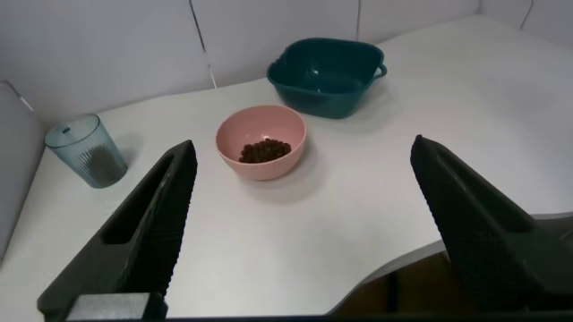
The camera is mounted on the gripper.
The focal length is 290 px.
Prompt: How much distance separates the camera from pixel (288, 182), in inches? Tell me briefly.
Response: Pixel (288, 182) appears at a camera distance of 18.4 inches.

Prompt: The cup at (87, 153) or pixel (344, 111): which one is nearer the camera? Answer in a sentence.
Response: Between the cup at (87, 153) and pixel (344, 111), the one closer to the camera is the cup at (87, 153).

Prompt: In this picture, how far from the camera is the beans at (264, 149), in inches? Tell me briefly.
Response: The depth of the beans at (264, 149) is 19.2 inches.

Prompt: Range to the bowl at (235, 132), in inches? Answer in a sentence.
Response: The distance from the camera to the bowl at (235, 132) comes out to 19.7 inches.

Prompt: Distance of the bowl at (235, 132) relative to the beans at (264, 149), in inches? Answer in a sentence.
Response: The distance separating the beans at (264, 149) and the bowl at (235, 132) is roughly 2.4 inches.

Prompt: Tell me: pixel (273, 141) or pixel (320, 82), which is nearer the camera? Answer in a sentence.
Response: Between pixel (273, 141) and pixel (320, 82), the one that comes first in depth is pixel (273, 141).

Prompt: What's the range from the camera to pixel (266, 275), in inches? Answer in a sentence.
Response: From where the picture was taken, pixel (266, 275) is about 14.4 inches away.

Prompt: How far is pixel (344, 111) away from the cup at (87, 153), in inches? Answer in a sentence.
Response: Between pixel (344, 111) and the cup at (87, 153), the distance is 17.2 inches.

